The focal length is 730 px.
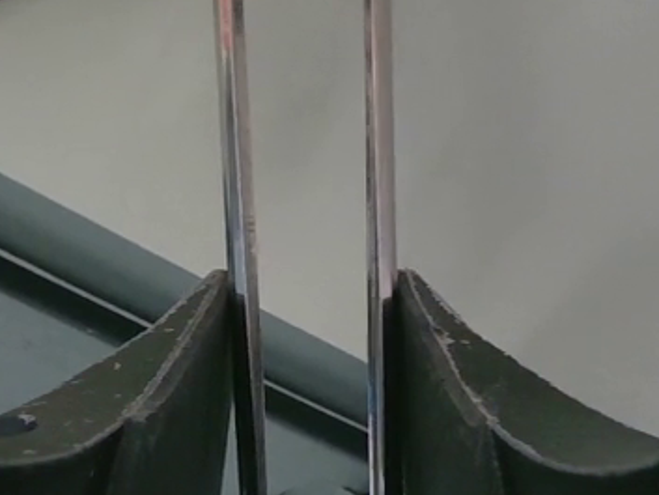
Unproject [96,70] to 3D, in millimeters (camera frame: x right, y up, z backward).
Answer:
(-71, 54, -219)

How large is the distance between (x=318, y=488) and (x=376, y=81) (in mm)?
170

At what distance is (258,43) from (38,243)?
0.112 metres

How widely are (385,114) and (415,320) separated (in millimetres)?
124

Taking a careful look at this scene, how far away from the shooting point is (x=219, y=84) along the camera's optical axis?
0.222 meters

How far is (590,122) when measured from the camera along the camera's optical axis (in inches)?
9.05

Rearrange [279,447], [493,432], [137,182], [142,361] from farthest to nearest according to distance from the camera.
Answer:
[279,447] → [137,182] → [142,361] → [493,432]

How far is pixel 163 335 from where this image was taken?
105mm

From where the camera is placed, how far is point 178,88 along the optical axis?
0.728 ft

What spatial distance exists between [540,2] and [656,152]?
65 millimetres

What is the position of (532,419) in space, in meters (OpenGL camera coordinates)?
(0.021, -0.018, -0.079)

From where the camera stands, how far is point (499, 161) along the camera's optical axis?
0.775ft

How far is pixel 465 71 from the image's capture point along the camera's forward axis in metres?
0.221

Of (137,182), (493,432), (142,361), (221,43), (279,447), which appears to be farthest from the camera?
(279,447)

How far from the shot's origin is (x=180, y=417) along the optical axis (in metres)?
0.082

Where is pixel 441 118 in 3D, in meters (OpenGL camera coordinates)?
(0.035, 0.041, -0.228)

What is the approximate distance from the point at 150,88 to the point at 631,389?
8.27 inches

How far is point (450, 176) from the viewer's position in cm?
23.8

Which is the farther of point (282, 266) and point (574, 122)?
point (282, 266)

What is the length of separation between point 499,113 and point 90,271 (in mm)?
154

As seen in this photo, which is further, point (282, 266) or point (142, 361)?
point (282, 266)

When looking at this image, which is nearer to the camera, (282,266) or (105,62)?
(105,62)

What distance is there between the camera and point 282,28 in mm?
213
